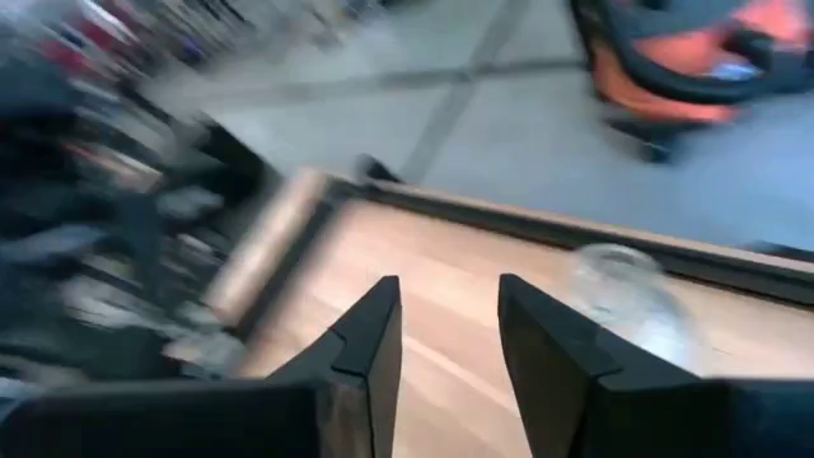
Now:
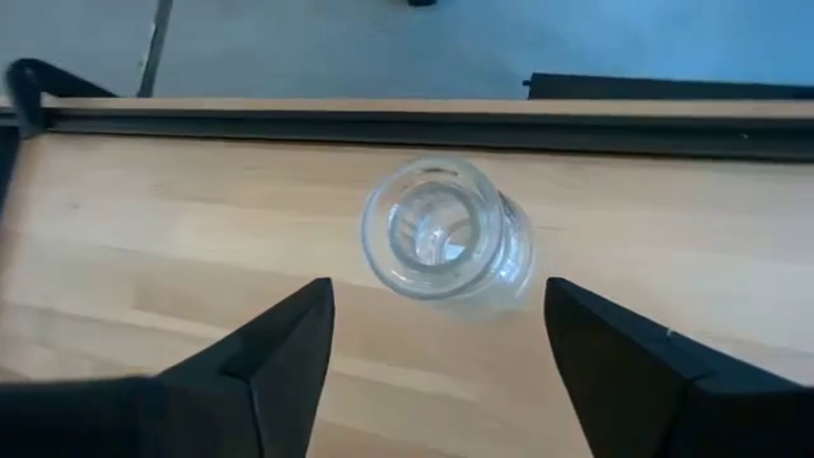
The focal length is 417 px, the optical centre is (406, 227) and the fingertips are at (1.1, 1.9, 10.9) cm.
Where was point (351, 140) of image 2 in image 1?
[567, 246]
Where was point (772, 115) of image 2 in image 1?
out of view
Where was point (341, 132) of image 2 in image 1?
[562, 239]
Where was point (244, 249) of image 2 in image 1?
[464, 301]
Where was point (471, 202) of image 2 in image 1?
[631, 278]
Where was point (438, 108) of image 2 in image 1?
[635, 235]
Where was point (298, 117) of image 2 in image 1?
[535, 223]
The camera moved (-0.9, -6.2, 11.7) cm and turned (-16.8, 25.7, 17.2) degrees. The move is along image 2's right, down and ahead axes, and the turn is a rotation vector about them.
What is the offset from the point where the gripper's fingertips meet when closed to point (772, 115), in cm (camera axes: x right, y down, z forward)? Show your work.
In image 1: out of view, so can't triangulate
Estimated depth ≈ 22.5 cm
Right of the camera ≈ 20.1 cm
Down from the camera ≈ -6.2 cm
From the fingertips = (right, down, depth) − fingertips = (20.1, -6.2, 22.5) − (1.1, 1.9, 10.9) = (19.0, -8.1, 11.6) cm
Would closing now pinch that exact spot? no
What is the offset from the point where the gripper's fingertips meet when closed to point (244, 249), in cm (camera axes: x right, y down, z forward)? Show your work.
In image 1: (464, 301)
Lens distortion: small
With the camera's turn undone = (464, 301) rotated by (16.8, -25.7, -17.2) degrees = (275, 186)
Parallax in y = 186 − 249 = -63 px
Pixels from centre = 186 − 227 = -41 px
Depth = (focal length × move down − pixels from centre × move ahead) ÷ parallax = (417 × (-6.2) − (-41) × 11.7) ÷ (-63) = (-2585.4 − (-479.7)) ÷ (-63) = -2105.7 ÷ (-63) = 33.4 cm
Right of the camera = (x − centre x) × depth ÷ focal length = (244 − 406) × 33.4 ÷ 417 = -13.0 cm
Down from the camera = (y − centre y) × depth ÷ focal length = (249 − 227) × 33.4 ÷ 417 = 1.8 cm
From the fingertips = (right, down, depth) − fingertips = (-13.0, 1.8, 33.4) − (1.1, 1.9, 10.9) = (-14.1, -0.1, 22.5) cm
Would closing now pinch that exact spot? no
